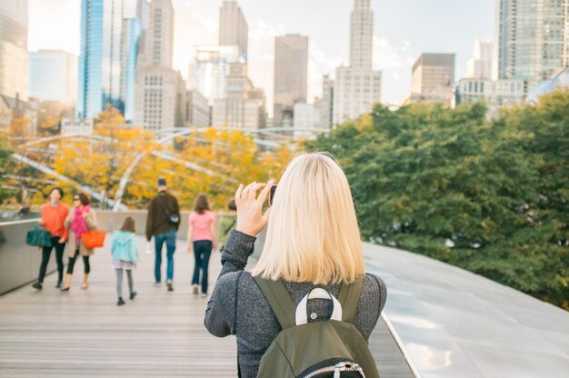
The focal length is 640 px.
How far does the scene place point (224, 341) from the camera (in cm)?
641

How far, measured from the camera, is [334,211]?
6.07 ft

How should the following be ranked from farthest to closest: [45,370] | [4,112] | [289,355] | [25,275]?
[4,112] → [25,275] → [45,370] → [289,355]

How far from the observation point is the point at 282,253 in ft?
5.88

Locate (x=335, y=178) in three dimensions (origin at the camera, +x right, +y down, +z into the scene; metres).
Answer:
(0.15, -0.03, 1.88)

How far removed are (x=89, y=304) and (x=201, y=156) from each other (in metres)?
34.7

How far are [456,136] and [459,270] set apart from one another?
10730mm

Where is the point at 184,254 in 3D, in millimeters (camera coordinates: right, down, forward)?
(-2568, 1700, 16562)

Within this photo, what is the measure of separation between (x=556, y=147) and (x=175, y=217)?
17.6 metres

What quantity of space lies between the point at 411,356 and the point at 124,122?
4263 centimetres

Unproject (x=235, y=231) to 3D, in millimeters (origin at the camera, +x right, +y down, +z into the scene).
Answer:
(-153, 133, 2023)

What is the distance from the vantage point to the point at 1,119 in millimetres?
26328

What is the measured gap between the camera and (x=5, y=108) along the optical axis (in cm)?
2755

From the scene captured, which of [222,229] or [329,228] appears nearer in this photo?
[329,228]

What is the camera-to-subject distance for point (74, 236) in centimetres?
923

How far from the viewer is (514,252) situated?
20.1 m

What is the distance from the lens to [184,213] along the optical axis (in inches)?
886

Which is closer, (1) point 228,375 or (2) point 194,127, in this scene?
(1) point 228,375

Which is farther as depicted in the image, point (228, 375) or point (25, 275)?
point (25, 275)

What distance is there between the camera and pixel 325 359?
5.34 feet

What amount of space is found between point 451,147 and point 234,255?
797 inches

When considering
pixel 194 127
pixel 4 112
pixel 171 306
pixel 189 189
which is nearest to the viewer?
pixel 171 306

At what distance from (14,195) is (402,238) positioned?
1385cm
